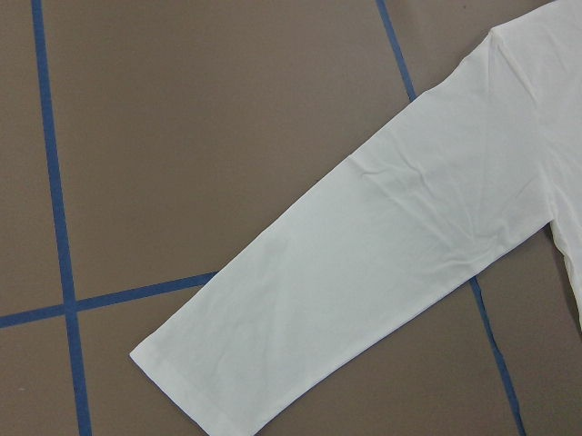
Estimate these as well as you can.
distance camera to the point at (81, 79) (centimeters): 44
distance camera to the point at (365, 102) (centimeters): 50
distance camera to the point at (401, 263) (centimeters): 45
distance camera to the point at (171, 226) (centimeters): 42
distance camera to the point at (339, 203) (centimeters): 45
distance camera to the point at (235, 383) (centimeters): 39
